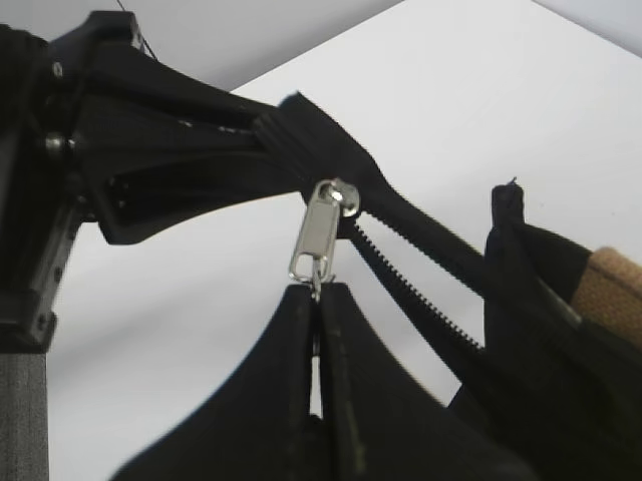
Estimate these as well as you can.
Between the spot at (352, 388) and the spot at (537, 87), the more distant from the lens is the spot at (537, 87).
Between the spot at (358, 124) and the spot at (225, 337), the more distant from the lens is the spot at (358, 124).
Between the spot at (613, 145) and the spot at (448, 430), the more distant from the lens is the spot at (613, 145).
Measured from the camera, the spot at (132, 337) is 405 mm away.
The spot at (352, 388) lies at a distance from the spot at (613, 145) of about 374 mm.
